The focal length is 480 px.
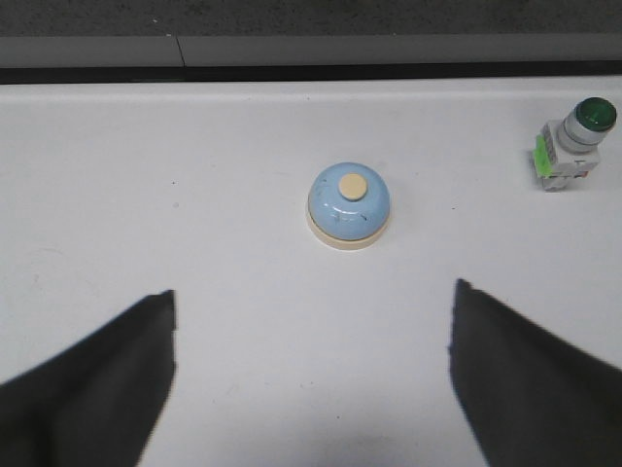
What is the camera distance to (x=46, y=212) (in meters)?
0.357

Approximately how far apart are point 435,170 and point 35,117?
1.079 ft

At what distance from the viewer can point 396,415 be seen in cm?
30.6

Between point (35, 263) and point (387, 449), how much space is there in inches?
10.63

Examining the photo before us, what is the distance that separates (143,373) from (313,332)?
241 millimetres

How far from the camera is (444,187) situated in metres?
0.377

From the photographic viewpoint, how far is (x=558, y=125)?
34.4 cm

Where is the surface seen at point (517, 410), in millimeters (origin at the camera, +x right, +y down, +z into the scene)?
(37, 35, 85)

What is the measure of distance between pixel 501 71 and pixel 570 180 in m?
0.124

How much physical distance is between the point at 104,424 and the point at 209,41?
348 mm

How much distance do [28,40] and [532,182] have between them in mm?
408

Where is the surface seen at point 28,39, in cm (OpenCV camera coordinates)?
(-21.8, -13.3, 36.9)

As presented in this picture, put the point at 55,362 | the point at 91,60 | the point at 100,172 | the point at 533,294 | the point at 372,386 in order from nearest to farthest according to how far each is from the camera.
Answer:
the point at 55,362
the point at 372,386
the point at 533,294
the point at 100,172
the point at 91,60

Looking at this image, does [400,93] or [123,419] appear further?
[400,93]

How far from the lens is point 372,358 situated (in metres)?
0.321

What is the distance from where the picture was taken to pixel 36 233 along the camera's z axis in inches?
13.78

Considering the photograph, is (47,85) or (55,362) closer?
(55,362)

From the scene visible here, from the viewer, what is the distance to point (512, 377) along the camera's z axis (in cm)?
8.7

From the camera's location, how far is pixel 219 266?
1.131ft

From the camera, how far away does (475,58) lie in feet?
1.363

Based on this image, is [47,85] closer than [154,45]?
No

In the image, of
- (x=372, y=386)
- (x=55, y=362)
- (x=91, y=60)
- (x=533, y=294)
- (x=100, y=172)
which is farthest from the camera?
(x=91, y=60)

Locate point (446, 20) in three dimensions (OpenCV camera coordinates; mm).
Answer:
(99, -141, 354)
